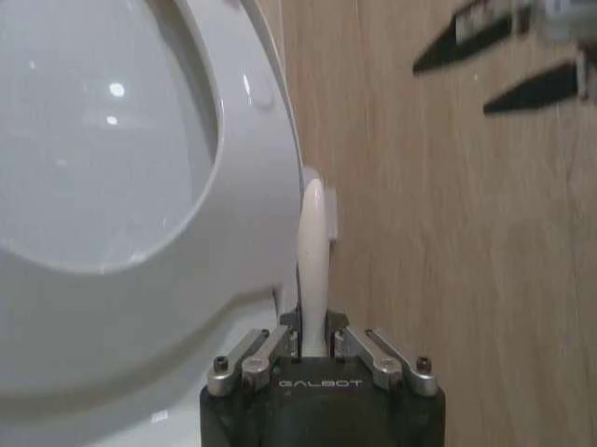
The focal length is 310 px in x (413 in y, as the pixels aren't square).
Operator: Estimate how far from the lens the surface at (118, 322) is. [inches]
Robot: 8.9 inches
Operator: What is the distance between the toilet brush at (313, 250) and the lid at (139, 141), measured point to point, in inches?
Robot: 9.0 inches
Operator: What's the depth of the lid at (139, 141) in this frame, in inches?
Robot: 12.1 inches
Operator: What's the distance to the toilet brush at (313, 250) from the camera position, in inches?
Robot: 7.1 inches
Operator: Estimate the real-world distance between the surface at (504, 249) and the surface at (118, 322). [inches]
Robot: 18.8 inches
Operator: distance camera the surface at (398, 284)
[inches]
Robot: 22.4 inches
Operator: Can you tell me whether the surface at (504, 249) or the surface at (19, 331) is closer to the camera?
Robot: the surface at (19, 331)
